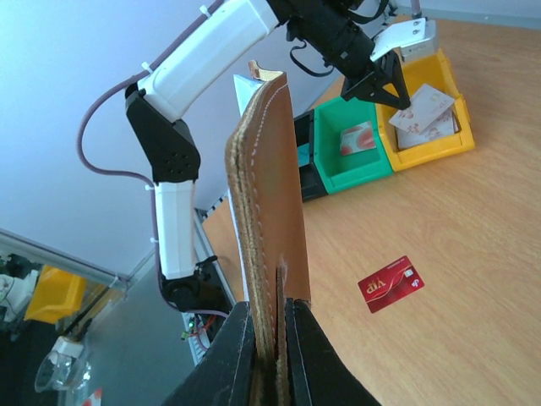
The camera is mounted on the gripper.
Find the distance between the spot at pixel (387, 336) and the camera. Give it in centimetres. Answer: ~45.1 centimetres
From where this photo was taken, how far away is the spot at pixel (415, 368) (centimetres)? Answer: ~41.2 centimetres
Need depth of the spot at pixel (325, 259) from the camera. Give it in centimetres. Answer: ~57.5 centimetres
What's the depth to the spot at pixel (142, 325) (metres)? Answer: ~0.798 metres
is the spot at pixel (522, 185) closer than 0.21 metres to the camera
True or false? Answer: false
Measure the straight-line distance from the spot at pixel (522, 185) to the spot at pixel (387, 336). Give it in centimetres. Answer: ~27.1 centimetres
